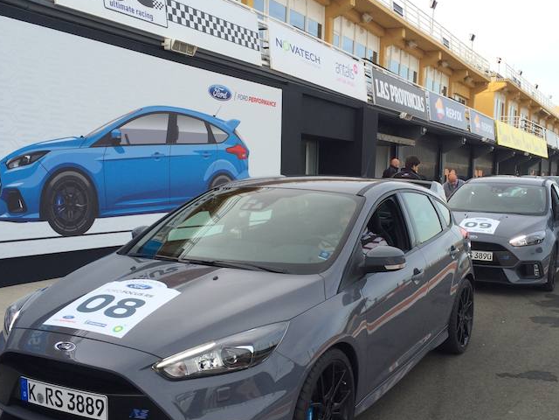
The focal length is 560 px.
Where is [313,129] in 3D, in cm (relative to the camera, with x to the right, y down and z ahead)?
(88, -210, 1463)

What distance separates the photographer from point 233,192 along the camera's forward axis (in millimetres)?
4046

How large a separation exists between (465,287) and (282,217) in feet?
7.35

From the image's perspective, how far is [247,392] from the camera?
235 cm

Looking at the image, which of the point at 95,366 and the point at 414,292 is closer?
the point at 95,366

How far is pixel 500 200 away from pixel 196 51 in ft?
18.9

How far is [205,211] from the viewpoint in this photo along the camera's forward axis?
3.90m

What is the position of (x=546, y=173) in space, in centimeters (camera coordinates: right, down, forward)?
(2568, -349, 5308)

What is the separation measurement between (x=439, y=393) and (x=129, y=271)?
2347mm

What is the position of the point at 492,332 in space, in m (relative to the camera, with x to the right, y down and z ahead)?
(2.17, 1.25, 5.58)

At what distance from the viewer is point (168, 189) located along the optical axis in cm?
949

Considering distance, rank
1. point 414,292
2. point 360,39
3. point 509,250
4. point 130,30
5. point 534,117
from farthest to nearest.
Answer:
point 534,117 > point 360,39 > point 130,30 > point 509,250 > point 414,292

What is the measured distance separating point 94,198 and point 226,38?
4.27 metres

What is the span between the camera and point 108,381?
2.33m

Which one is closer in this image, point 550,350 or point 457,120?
point 550,350

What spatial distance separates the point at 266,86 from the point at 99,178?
509cm

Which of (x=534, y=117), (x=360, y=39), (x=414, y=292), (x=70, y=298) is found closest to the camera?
(x=70, y=298)

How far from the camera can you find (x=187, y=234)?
3.68 m

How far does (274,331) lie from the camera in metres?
2.52

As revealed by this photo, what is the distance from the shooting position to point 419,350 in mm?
3960

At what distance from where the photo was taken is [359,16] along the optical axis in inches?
891

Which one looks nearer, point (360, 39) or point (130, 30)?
point (130, 30)

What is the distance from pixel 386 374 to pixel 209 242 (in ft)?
4.51
